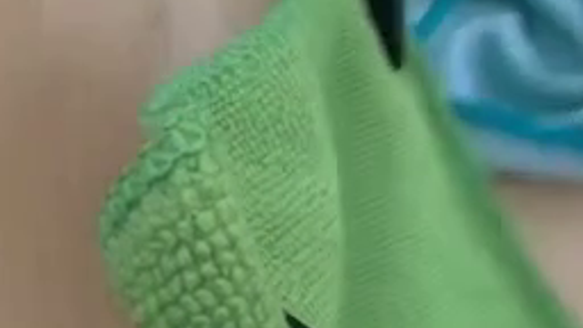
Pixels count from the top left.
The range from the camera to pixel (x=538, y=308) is 0.220 meters.
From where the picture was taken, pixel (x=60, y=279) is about 0.198 meters away.
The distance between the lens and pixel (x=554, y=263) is 0.243 meters.
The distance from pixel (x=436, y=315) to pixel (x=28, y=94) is 0.144 meters.
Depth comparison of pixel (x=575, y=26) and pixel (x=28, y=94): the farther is pixel (x=575, y=26).
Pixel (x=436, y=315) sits 0.201 meters from the camera.
